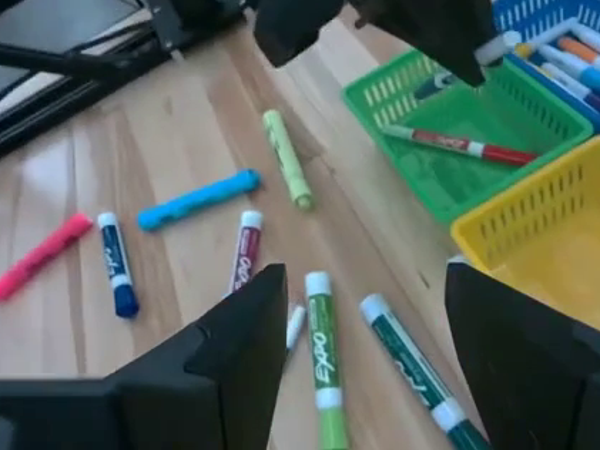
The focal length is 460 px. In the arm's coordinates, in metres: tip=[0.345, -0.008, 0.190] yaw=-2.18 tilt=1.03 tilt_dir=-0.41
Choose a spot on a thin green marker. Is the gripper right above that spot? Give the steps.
Thin green marker: pixel (421, 379)
Going straight down, the gripper lands at: (446, 428)
Gap right in the image ≈ -0.011 m
Gap up in the image ≈ 0.026 m
Image right, in the arm's axes = (cos(yaw), sin(yaw)) = (cos(-2.18), sin(-2.18)) = (-0.572, -0.820)
Image up, in the arm's axes = (-sin(yaw), cos(yaw)) = (0.820, -0.572)
Move = gap right × image right + gap up × image up = -0.011 × (-0.572, -0.820) + 0.026 × (0.820, -0.572) = (0.028, -0.006) m
Goal = tip + move = (0.345, -0.008) + (0.028, -0.006) = (0.373, -0.014) m
Length of the move = √(0.028² + (-0.006)²) = 0.029 m
Lined up (within 0.02 m)? 0.029 ≥ 0.02, so no
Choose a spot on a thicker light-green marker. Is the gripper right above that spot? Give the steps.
Thicker light-green marker: pixel (328, 393)
Going straight down, the gripper lands at: (446, 428)
Gap right in the image ≈ -0.068 m
Gap up in the image ≈ 0.022 m
Image right, in the arm's axes = (cos(yaw), sin(yaw)) = (cos(-2.18), sin(-2.18)) = (-0.572, -0.820)
Image up, in the arm's axes = (-sin(yaw), cos(yaw)) = (0.820, -0.572)
Move = gap right × image right + gap up × image up = -0.068 × (-0.572, -0.820) + 0.022 × (0.820, -0.572) = (0.057, 0.043) m
Goal = tip + move = (0.345, -0.008) + (0.057, 0.043) = (0.402, 0.035) m
Length of the move = √(0.057² + 0.043²) = 0.071 m
Lined up (within 0.02 m)? 0.071 ≥ 0.02, so no
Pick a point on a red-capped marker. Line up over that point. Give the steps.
Red-capped marker: pixel (455, 144)
Going straight down, the gripper lands at: (446, 428)
Gap right in the image ≈ 0.037 m
Gap up in the image ≈ 0.200 m
Image right, in the arm's axes = (cos(yaw), sin(yaw)) = (cos(-2.18), sin(-2.18)) = (-0.572, -0.820)
Image up, in the arm's axes = (-sin(yaw), cos(yaw)) = (0.820, -0.572)
Move = gap right × image right + gap up × image up = 0.037 × (-0.572, -0.820) + 0.200 × (0.820, -0.572) = (0.143, -0.145) m
Goal = tip + move = (0.345, -0.008) + (0.143, -0.145) = (0.488, -0.153) m
Length of the move = √(0.143² + (-0.145)²) = 0.204 m
Lined up to begin with (within 0.02 m)? 0.204 ≥ 0.02, so no
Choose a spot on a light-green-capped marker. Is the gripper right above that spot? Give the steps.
Light-green-capped marker: pixel (274, 127)
Going straight down, the gripper lands at: (446, 428)
Gap right in the image ≈ -0.119 m
Gap up in the image ≈ 0.263 m
Image right, in the arm's axes = (cos(yaw), sin(yaw)) = (cos(-2.18), sin(-2.18)) = (-0.572, -0.820)
Image up, in the arm's axes = (-sin(yaw), cos(yaw)) = (0.820, -0.572)
Move = gap right × image right + gap up × image up = -0.119 × (-0.572, -0.820) + 0.263 × (0.820, -0.572) = (0.284, -0.053) m
Goal = tip + move = (0.345, -0.008) + (0.284, -0.053) = (0.629, -0.061) m
Length of the move = √(0.284² + (-0.053)²) = 0.289 m
Lined up (within 0.02 m)? 0.289 ≥ 0.02, so no
